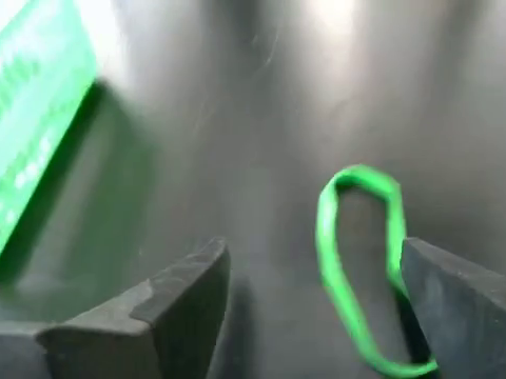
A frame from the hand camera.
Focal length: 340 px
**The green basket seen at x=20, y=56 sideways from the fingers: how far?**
Left: 110 millimetres

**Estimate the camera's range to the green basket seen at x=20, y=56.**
Around 127 millimetres

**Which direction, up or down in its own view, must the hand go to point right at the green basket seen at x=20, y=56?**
Up

